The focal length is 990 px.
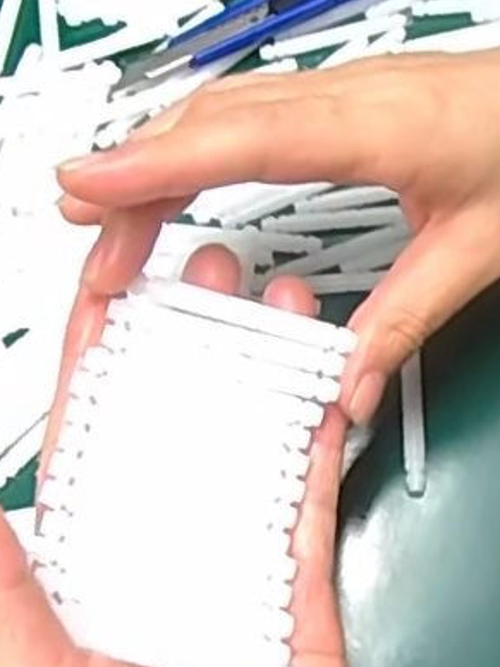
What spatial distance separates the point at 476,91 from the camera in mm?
238

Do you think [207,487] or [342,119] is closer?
[342,119]

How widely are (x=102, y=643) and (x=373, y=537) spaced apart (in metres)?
0.104

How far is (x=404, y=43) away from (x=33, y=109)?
14.3 centimetres

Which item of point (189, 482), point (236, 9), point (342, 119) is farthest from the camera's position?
point (236, 9)

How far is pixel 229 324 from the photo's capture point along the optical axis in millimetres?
248

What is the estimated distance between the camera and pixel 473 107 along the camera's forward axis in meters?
0.236

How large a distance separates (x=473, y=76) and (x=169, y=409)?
11.2cm

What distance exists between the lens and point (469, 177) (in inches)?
9.29

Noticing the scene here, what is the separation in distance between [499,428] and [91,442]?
13.8 cm

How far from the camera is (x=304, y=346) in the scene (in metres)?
0.250

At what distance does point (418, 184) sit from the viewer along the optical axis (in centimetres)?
23.5

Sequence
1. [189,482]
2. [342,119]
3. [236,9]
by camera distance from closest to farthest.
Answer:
[342,119], [189,482], [236,9]

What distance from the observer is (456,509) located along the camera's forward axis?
30.5 centimetres

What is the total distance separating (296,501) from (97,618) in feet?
0.174

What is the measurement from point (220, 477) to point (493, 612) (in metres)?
0.101

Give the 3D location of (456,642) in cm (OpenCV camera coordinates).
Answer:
(6.0, 8.8, 29.0)

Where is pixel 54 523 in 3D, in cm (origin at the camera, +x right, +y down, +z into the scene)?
(-4.3, 4.2, 23.5)

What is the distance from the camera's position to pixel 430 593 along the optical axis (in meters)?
0.296

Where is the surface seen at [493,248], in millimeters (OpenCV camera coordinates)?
(62, -21, 247)

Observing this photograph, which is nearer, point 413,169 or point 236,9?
point 413,169

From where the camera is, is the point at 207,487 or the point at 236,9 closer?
the point at 207,487

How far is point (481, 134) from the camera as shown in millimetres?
233
